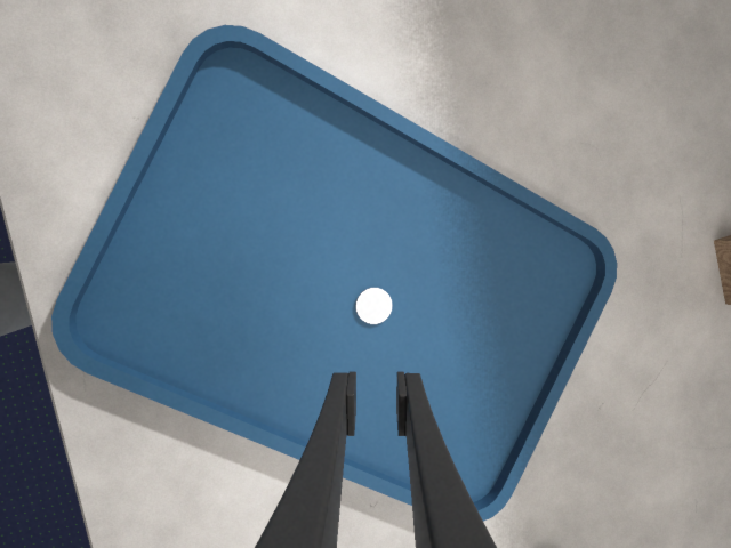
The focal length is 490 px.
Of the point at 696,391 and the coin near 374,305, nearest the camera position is the coin near 374,305.
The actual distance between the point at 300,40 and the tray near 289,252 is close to 0.110 m.
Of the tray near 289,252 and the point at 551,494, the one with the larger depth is the point at 551,494.
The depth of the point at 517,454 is 0.281 m.
